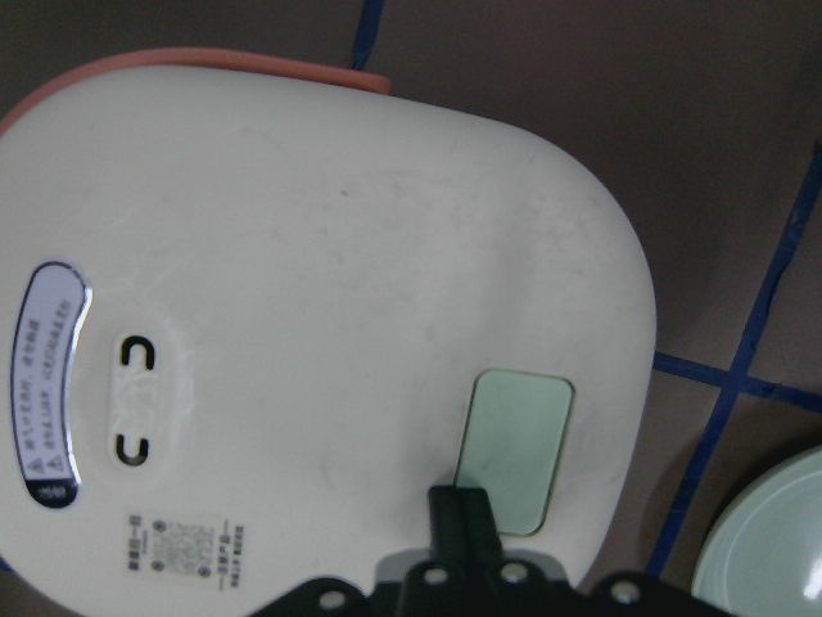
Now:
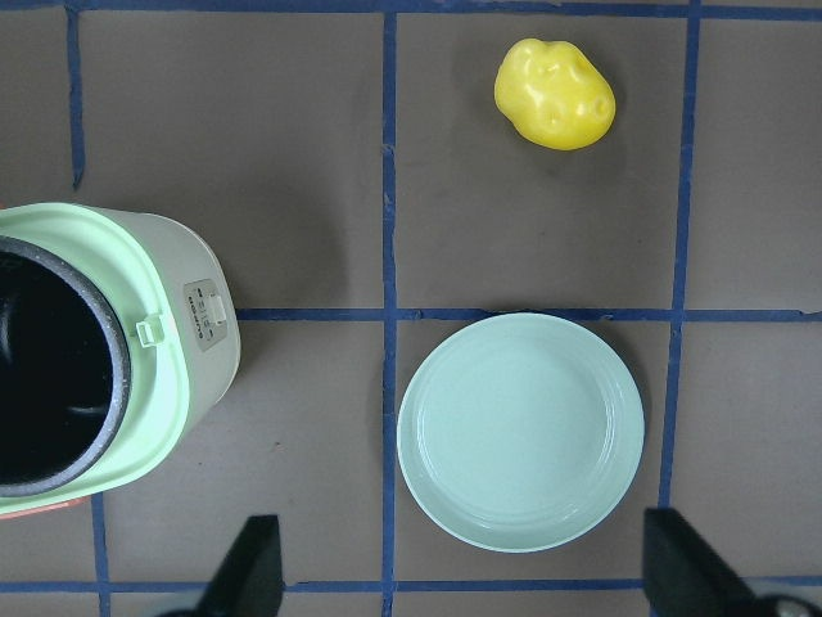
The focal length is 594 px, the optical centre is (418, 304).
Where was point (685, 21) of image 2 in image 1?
out of view
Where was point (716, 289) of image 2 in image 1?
out of view
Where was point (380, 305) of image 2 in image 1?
[725, 365]
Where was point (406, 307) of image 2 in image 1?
[760, 378]
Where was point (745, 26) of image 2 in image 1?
out of view
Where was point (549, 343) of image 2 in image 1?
out of view
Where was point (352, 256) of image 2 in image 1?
[713, 288]
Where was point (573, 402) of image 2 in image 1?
out of view
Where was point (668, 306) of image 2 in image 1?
out of view
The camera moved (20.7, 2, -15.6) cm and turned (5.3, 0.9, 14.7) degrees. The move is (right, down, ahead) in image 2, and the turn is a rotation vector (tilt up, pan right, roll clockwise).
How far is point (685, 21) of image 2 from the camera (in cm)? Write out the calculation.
Same point in image 1: out of view, so can't triangulate
Estimated depth ~ 46.6 cm
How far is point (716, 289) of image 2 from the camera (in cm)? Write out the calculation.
Same point in image 1: out of view, so can't triangulate
Estimated depth ~ 49.5 cm
